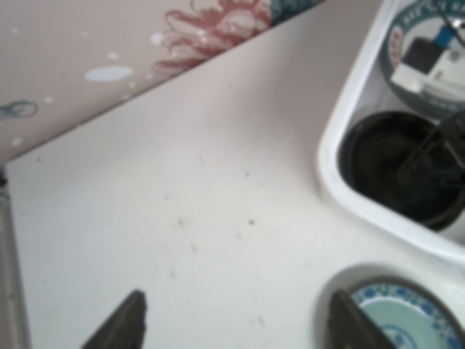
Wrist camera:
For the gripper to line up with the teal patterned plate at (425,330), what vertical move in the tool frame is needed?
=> Down 20.5 cm
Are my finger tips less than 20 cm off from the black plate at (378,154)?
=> Nope
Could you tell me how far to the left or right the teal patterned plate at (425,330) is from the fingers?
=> Right 21.6 cm
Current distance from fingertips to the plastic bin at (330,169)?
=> Roughly 14.5 cm
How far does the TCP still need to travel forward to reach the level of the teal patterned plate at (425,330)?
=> Roughly 11.1 cm
